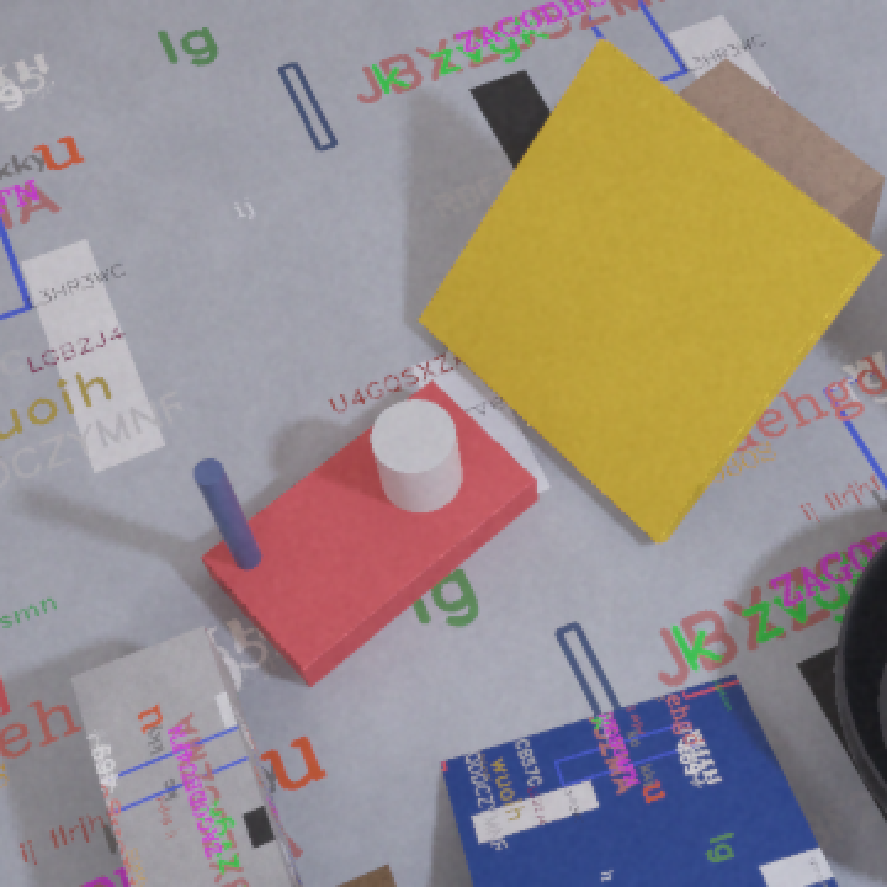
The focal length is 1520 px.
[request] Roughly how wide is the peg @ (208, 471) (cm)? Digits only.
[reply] 0.9
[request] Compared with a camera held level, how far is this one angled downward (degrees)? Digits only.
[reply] 60
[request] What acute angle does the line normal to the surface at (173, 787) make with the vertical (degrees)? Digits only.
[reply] 0
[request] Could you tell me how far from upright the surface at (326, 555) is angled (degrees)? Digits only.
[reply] 90
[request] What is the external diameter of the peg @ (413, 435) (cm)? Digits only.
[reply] 2.8
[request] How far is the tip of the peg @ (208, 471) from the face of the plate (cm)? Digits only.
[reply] 6.2
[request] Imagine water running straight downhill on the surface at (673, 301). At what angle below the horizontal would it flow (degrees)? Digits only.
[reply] 40
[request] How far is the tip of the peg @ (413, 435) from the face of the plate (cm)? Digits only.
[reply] 2.9
